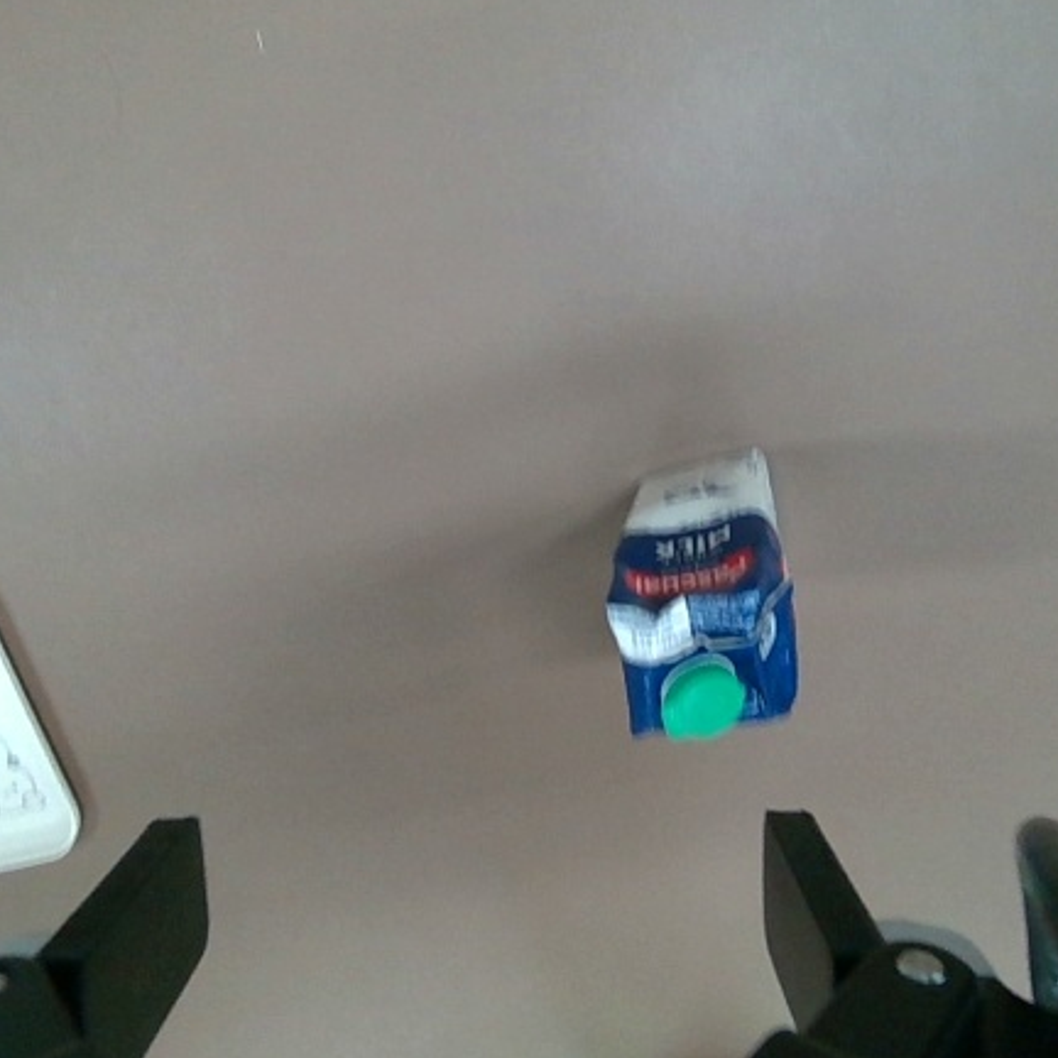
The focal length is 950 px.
Operator: Camera-to-green cap range?
(A) 0.379 metres (B) 1.488 metres (C) 2.948 metres (D) 0.751 metres
Robot: A
Operator: Ignore everything else; how wide is the green cap?
(A) 0.095 metres (B) 0.019 metres (C) 0.056 metres (D) 0.033 metres
Robot: D
